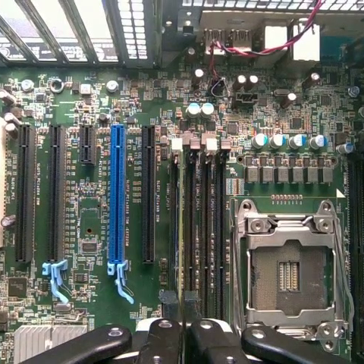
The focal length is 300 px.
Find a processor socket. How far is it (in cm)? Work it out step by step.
Position in the image: (288, 273)
Edge pixels: (245, 281), (342, 267)
Span in the image = √((342 - 245)² + (281 - 267)²) = 98 px
Physical span ≈ 6.8 cm
Distance = focal length × physical span / span in the image = 300 × 6.8 / 98 = 20.8 cm
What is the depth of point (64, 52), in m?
0.189
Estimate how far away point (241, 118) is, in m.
0.209
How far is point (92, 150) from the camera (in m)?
0.198
